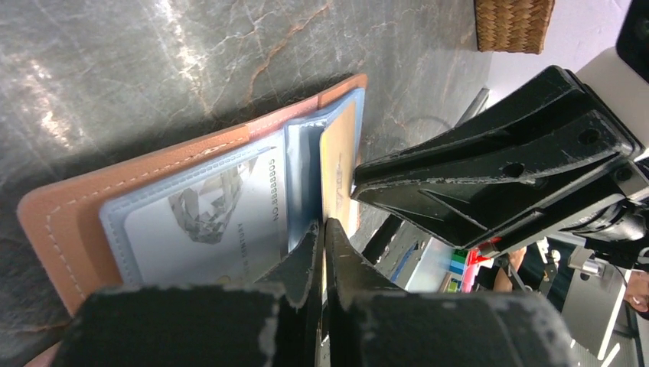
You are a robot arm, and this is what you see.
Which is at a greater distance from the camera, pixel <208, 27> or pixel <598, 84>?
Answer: Pixel <598, 84>.
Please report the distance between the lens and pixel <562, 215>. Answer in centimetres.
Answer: 17.2 cm.
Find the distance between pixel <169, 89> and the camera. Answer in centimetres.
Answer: 9.2 cm.
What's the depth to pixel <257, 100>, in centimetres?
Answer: 12.3 cm.
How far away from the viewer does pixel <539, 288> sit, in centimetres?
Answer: 133.5 cm.
